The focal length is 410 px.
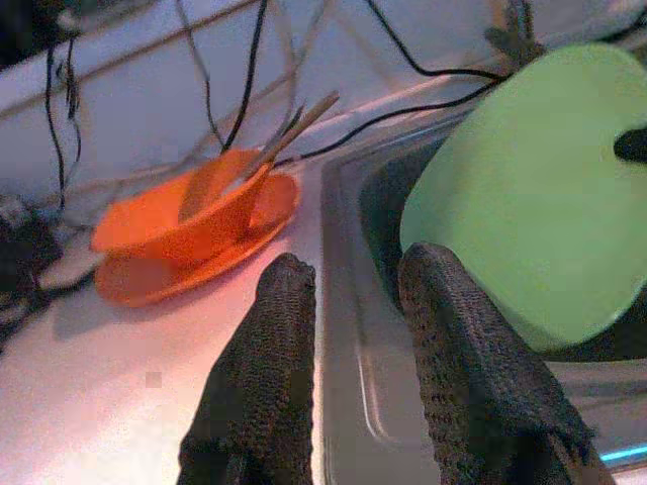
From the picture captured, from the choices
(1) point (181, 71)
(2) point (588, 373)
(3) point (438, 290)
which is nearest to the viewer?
(3) point (438, 290)

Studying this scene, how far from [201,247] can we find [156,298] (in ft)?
0.190

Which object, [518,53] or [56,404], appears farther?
[518,53]

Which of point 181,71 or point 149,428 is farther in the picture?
point 181,71

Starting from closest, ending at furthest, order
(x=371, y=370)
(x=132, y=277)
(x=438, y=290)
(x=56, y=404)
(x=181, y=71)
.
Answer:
(x=438, y=290), (x=371, y=370), (x=56, y=404), (x=132, y=277), (x=181, y=71)

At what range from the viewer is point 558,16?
0.492 metres

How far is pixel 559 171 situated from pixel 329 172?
24.9cm

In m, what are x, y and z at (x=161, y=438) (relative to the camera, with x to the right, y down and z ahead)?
(-0.091, 0.106, 0.223)

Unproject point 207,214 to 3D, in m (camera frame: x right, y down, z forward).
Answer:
(-0.091, -0.024, 0.311)

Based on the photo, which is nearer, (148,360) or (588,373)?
(588,373)

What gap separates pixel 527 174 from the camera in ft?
1.035

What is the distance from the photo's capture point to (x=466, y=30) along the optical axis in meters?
0.485

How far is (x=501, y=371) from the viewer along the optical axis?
60mm

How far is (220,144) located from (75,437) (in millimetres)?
374

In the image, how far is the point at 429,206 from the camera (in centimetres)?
40.6

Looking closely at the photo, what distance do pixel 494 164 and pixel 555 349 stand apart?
161mm

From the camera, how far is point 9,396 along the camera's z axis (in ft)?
1.054

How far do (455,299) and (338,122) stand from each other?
0.498m

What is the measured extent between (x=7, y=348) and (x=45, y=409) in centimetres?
14.8

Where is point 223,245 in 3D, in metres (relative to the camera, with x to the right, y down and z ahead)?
(-0.092, -0.001, 0.366)

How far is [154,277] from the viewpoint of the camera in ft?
1.226

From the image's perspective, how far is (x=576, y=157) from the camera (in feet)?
0.943

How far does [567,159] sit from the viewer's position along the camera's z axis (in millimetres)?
293
